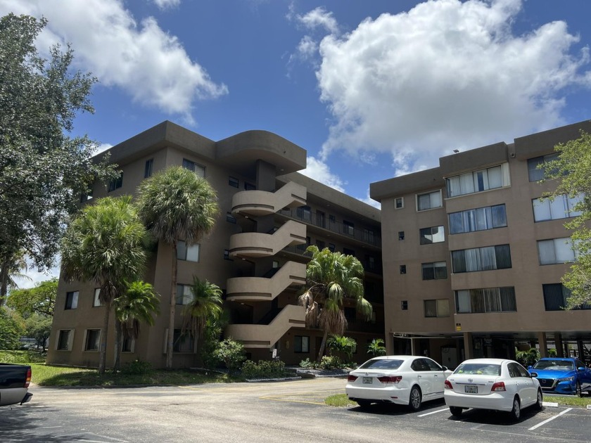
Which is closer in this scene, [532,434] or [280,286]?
[532,434]

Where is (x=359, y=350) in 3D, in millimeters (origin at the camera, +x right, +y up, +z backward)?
(5997, -12159, -44156)

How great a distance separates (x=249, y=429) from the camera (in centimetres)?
1051

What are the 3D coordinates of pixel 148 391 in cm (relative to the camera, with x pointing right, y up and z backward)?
(-611, -707, -1952)

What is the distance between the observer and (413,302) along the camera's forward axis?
120 feet

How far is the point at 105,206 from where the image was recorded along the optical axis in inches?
1000

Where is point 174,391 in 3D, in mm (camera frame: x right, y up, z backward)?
(-5129, -7180, -19812)

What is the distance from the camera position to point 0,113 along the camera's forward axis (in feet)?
35.0

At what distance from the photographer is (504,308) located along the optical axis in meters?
30.6

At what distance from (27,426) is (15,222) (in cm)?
454

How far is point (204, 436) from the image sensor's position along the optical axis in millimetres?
9602

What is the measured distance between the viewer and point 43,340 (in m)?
65.2

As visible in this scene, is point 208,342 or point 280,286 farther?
point 280,286

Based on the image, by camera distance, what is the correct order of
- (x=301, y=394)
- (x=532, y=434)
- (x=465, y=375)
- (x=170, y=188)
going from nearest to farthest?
(x=532, y=434) < (x=465, y=375) < (x=301, y=394) < (x=170, y=188)

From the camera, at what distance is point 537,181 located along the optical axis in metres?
31.0

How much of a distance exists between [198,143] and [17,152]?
21.9 meters

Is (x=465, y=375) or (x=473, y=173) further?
(x=473, y=173)

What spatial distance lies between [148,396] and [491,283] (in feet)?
77.0

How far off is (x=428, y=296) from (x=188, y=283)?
59.8 feet

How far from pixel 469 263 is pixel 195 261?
61.8ft

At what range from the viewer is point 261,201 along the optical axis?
105ft

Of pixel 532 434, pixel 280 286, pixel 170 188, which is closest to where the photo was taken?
pixel 532 434

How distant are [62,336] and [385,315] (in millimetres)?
24080
